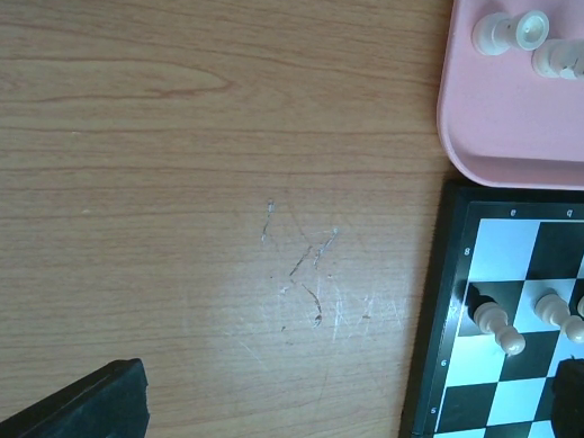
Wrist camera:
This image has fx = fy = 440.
[request] Is the small cream pawn at [551, 310] at a distance of less than 20 in from the tips of the gripper fingers? (Y/N)
[reply] Y
[request] From the tips of the fingers, how far is it to the pink tray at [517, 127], in inches? Just the number.
[reply] 6.2
[request] How far ahead, along the approach direction, is the board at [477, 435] from the gripper fingers, in inches? Just the number.
[reply] 4.3
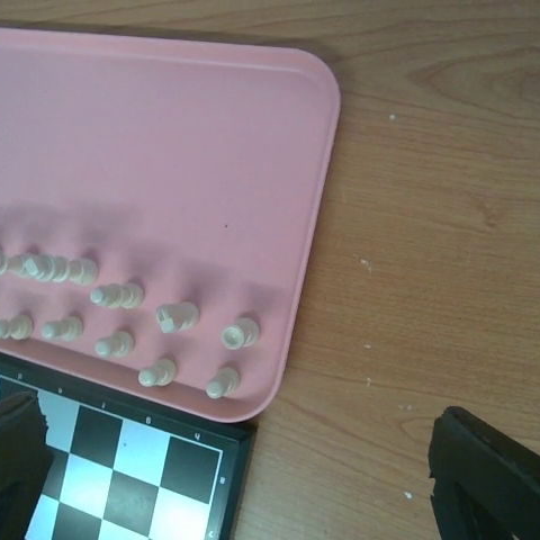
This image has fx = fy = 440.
[request] Is the tray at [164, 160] at a distance of less than 4 in from the tips of the gripper fingers? (Y/N)
[reply] N
[request] From the tips of the fingers, how far is it to the pawn at [158, 376], in inches? Just the number.
[reply] 6.6
[request] How far ahead, along the approach direction, is the board at [142, 469] from the gripper fingers, in inches? Just the number.
[reply] 4.4
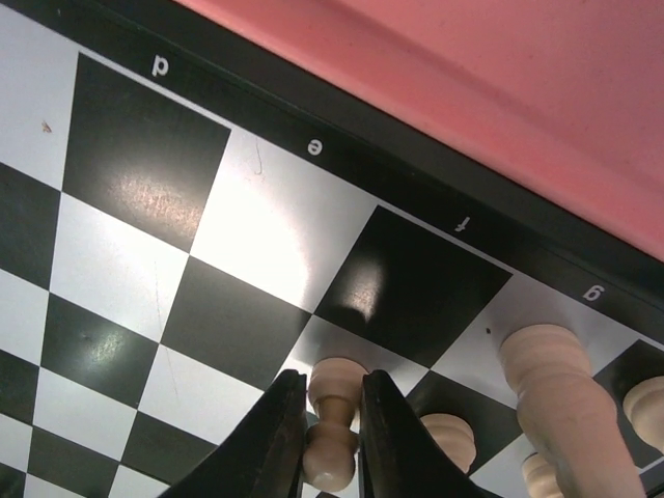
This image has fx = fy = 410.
[request] Is the small cream pawn at [452, 435] at a distance of less than 0.7 in from the tips of the gripper fingers? (Y/N)
[reply] N
[request] From the tips of the fingers, how far is it to the board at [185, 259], in inches? Just the number.
[reply] 1.9
[request] How far ahead, along the approach direction, is the pink tray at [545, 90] from the gripper fingers, in inches? Just the number.
[reply] 0.5
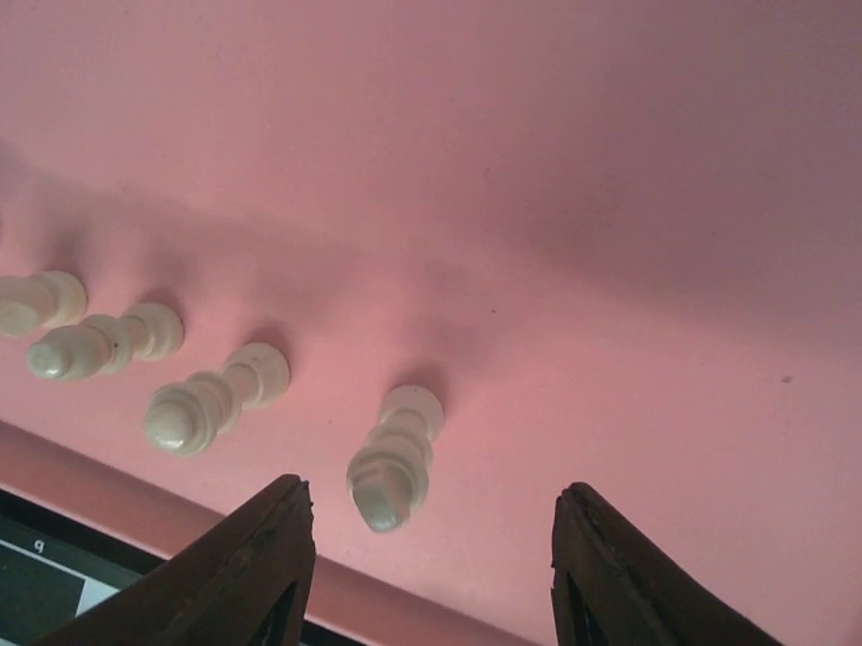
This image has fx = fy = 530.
[request] Is the small cream pawn at [49, 299] at a distance of less than 11 in from the tips of the gripper fingers? (Y/N)
[reply] Y
